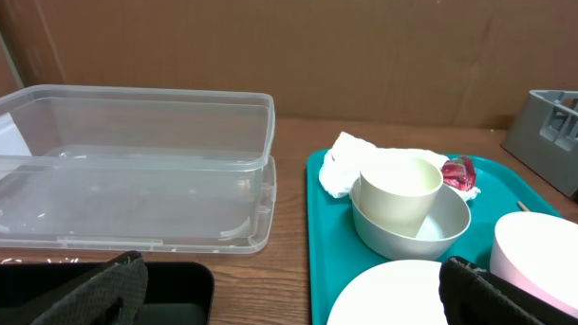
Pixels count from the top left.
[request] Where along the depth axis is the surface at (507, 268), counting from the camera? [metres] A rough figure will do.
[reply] The camera is 0.25 metres from the surface at (507, 268).
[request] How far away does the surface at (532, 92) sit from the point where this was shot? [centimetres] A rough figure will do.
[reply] Its depth is about 50 centimetres.
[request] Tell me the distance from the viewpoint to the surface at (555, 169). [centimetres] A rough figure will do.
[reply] 44 centimetres, roughly.
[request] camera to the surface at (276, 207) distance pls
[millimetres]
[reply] I'd say 379 millimetres.
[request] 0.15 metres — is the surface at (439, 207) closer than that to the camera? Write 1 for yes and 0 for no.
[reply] 0
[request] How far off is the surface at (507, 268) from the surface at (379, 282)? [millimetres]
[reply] approx 107 millimetres
